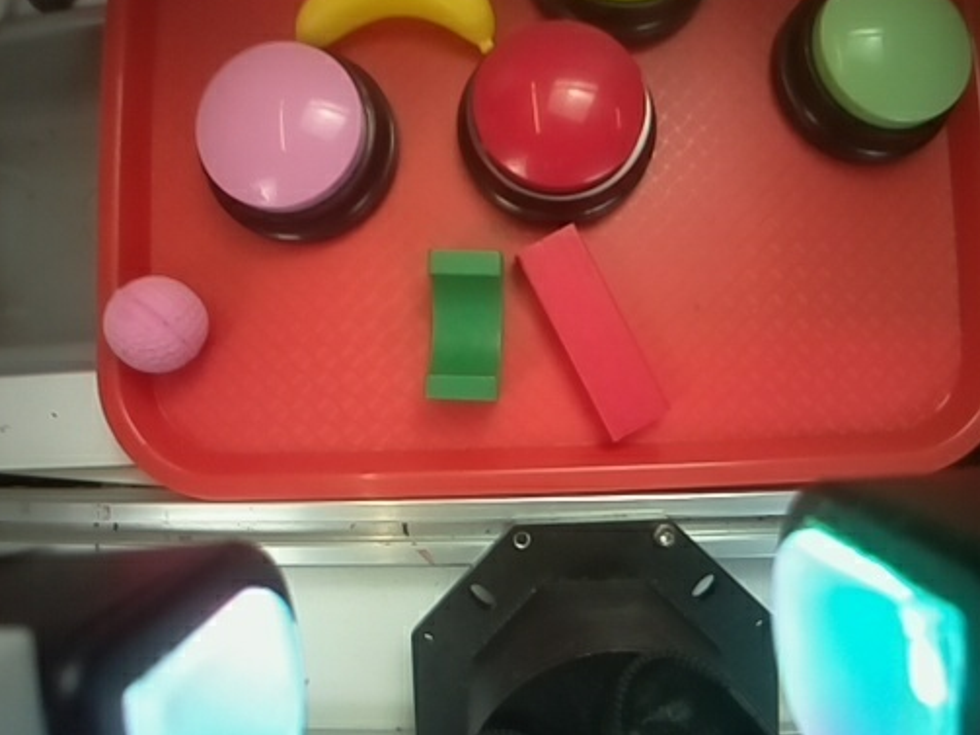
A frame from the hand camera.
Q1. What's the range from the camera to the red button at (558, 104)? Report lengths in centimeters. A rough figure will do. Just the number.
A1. 25

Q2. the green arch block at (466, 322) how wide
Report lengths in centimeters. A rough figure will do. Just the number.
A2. 3

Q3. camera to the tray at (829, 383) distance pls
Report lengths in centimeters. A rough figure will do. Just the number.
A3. 29

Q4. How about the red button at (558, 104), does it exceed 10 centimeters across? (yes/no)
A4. no

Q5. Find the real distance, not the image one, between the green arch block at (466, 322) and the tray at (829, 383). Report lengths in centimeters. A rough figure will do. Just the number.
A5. 17

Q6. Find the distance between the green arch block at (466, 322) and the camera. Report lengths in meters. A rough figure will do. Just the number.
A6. 0.27

